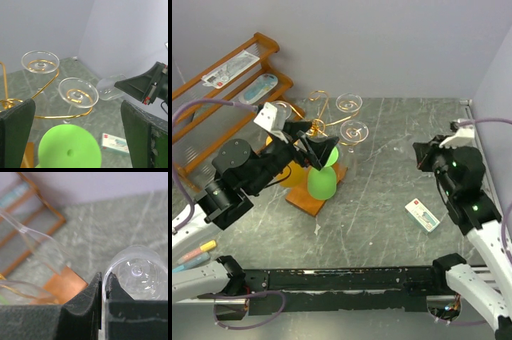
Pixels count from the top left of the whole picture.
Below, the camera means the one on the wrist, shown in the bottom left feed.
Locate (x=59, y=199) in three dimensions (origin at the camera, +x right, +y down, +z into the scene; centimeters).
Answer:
(-10.2, -24.2, 73.8)

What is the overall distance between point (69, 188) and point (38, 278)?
0.36m

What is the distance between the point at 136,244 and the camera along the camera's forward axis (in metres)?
0.48

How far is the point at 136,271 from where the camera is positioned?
166mm

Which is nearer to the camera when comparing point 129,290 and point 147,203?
point 129,290

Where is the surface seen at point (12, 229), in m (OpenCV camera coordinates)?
(-0.310, -0.116, 0.792)

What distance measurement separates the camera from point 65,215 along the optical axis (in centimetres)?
70.9

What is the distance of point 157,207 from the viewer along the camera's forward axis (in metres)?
0.51

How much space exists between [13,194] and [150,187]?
19.19 inches

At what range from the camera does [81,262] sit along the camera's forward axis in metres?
0.54

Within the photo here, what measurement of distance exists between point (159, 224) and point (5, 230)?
0.67m

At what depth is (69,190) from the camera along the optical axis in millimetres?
680

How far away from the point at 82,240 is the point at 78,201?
0.701 feet

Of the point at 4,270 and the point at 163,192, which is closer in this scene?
the point at 163,192

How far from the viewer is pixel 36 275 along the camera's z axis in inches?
23.81

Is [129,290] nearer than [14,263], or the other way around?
[129,290]

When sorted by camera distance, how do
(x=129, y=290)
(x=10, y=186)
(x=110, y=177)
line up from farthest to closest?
(x=10, y=186), (x=110, y=177), (x=129, y=290)

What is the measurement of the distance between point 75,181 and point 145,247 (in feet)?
1.22

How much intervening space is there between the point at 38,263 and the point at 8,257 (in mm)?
170

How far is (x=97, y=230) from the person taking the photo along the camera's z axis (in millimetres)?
583

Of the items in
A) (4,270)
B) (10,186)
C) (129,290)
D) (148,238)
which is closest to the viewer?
(129,290)

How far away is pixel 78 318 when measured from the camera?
0.154 feet

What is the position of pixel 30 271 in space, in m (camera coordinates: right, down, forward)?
(-0.188, 0.056, 0.630)
